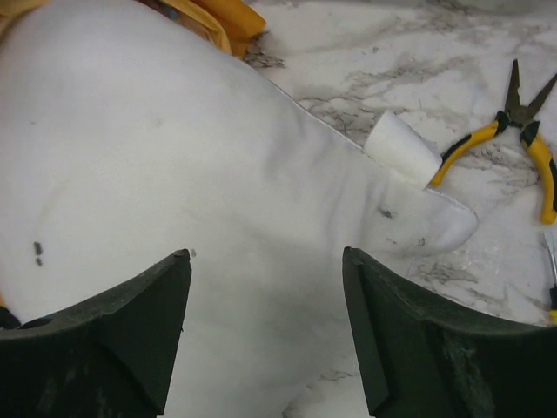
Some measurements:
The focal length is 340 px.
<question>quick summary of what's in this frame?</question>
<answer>A large white fabric item lies on a marbled surface with a small white cylinder, yellow and black pliers and part of another tool to the right, and something yellow-orange at the top left.</answer>
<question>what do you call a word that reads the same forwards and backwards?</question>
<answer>It's called a palindrome.</answer>
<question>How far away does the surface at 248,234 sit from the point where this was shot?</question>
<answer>190 mm</answer>
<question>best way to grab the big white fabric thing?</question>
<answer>Pinch an edge or fold of the fabric and lift it slowly.</answer>
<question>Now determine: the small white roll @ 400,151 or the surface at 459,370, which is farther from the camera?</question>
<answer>The small white roll @ 400,151</answer>
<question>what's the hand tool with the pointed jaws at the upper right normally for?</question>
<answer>Gripping and bending wire or small parts</answer>
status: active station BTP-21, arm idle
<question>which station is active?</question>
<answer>BTP-21</answer>
